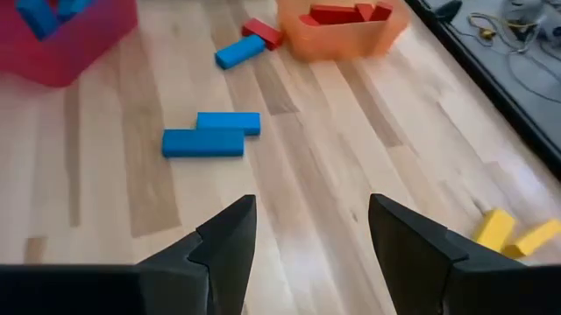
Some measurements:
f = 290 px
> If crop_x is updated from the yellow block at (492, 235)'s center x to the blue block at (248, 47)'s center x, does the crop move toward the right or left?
Left
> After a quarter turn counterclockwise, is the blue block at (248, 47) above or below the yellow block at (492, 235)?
Below
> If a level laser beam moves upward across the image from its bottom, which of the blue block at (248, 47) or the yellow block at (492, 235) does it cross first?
The yellow block
